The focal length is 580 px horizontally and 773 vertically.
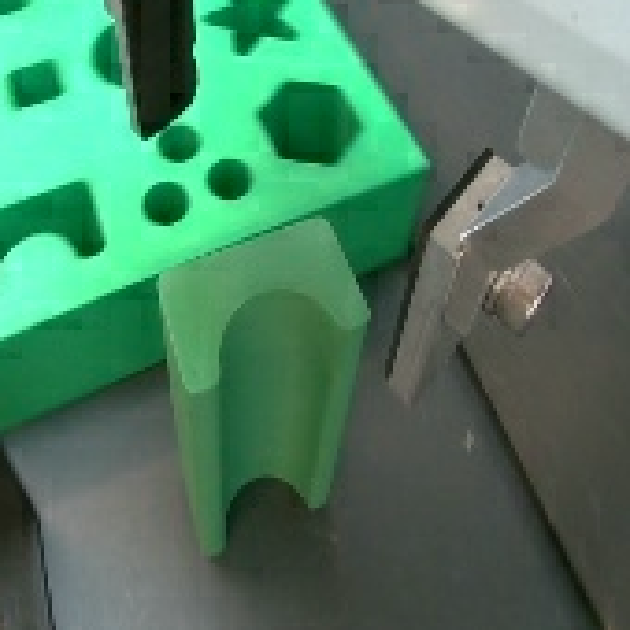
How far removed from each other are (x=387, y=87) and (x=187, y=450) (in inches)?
8.69

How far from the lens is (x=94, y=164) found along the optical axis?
0.268 m

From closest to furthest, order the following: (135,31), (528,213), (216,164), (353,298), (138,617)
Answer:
(528,213) < (135,31) < (353,298) < (138,617) < (216,164)

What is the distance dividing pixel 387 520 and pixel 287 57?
0.626 feet

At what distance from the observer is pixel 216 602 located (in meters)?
0.231

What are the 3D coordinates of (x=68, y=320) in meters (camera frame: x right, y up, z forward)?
(-0.103, -0.002, 0.232)

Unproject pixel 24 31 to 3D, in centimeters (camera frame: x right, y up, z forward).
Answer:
(-16.4, 12.1, 31.1)

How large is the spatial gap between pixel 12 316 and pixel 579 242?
0.244 meters

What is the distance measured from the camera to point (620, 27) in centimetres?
6.7

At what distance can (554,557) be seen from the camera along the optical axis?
25.7cm

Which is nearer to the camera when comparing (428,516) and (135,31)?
(135,31)

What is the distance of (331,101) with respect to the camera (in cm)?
31.7

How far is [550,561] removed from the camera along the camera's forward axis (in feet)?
0.842

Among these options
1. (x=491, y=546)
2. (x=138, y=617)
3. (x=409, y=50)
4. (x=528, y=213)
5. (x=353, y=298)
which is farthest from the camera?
(x=409, y=50)

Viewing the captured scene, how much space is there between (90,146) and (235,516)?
5.93 inches

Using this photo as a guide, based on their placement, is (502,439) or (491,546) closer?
(491,546)

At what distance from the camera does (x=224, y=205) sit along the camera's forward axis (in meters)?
0.264

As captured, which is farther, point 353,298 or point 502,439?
point 502,439

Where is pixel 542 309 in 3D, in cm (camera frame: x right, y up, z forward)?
(10.1, 0.2, 27.2)

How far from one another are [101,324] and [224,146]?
90 mm

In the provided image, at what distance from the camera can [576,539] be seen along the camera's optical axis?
0.249 meters

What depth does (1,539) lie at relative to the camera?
22.3 centimetres

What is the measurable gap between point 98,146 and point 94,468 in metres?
0.117
